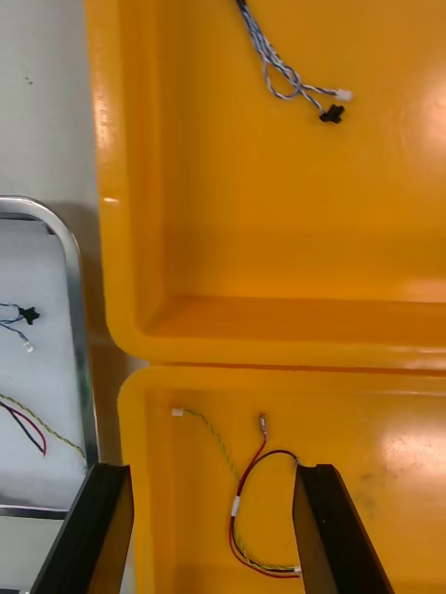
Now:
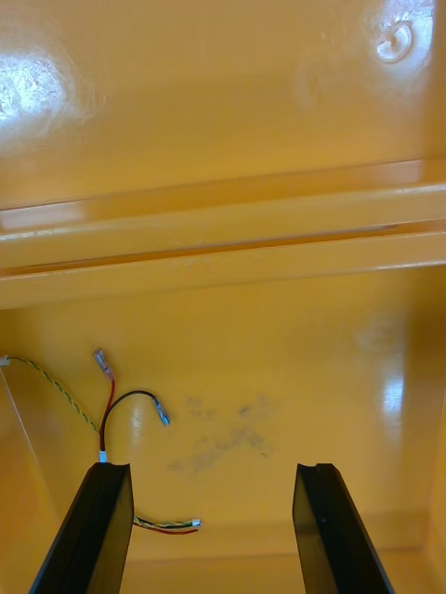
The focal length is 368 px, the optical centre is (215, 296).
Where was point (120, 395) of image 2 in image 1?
[266, 452]
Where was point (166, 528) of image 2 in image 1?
[270, 571]
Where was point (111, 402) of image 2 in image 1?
[258, 457]
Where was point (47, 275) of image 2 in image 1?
[298, 373]
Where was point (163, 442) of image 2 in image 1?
[290, 495]
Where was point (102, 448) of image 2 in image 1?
[238, 494]
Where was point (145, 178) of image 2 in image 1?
[337, 292]
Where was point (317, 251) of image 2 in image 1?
out of view
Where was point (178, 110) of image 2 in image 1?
[376, 250]
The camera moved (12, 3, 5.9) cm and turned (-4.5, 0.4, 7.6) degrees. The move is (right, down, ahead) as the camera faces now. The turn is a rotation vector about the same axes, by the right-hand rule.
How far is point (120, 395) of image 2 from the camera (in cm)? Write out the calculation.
Same point in image 1: (266, 452)
Lens distortion: small
Corrected for the turn = (266, 452) rotated by (4.5, -0.4, -7.6) degrees = (280, 411)
Shift in x = 280 - 120 = 160 px
Pixels from centre = 280 - 215 = 65 px
Depth = (focal length * move right - pixels from centre * move ahead) / shift = (368 * 12 - 65 * 5.9) / 160 = (4416 - 383.5) / 160 = 4032.5 / 160 = 25.2 cm
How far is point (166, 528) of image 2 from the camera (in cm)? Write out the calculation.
Same point in image 1: (270, 571)
Lens distortion: too large to triangulate
Depth by eye ~ 29.8 cm
